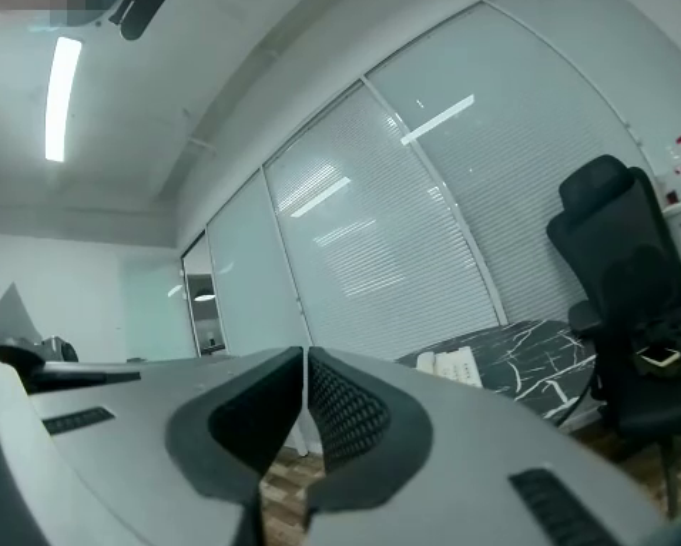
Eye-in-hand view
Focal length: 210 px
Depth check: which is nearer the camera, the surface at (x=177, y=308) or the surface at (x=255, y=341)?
the surface at (x=255, y=341)
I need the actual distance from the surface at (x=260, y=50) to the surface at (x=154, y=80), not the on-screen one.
112cm
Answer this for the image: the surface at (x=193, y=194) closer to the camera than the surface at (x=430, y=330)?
no
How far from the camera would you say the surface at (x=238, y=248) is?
183cm
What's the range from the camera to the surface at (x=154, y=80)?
111cm
